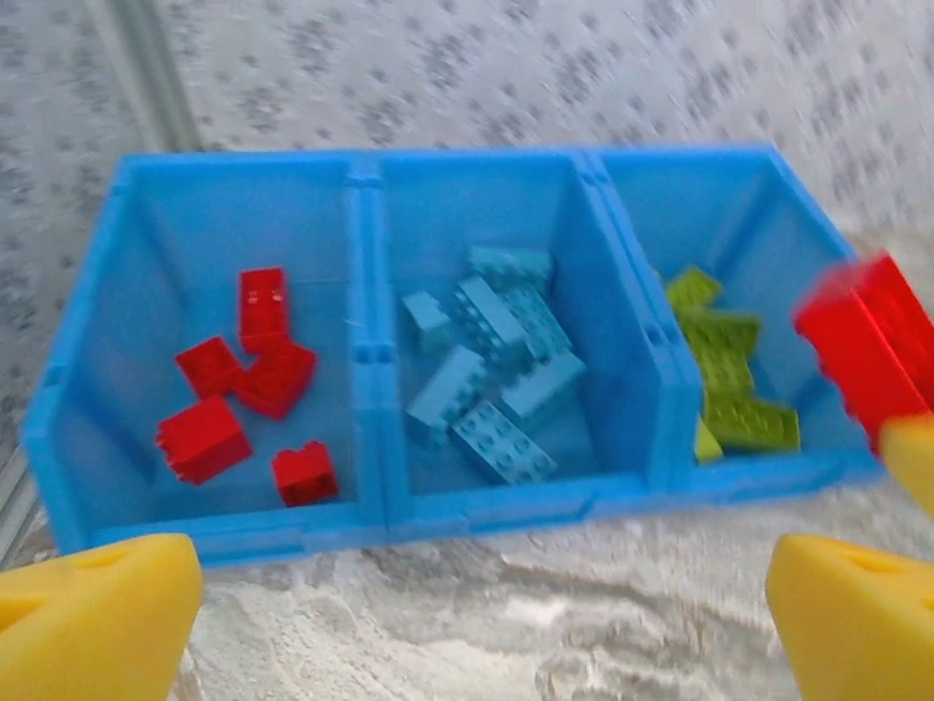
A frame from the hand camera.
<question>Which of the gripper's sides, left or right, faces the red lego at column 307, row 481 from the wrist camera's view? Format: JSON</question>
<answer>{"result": "left"}</answer>
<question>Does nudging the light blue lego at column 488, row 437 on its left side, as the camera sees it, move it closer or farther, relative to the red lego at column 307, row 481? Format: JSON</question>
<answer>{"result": "farther"}</answer>
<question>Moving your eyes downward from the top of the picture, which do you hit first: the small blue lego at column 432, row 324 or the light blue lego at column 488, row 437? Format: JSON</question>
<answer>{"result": "the small blue lego"}</answer>
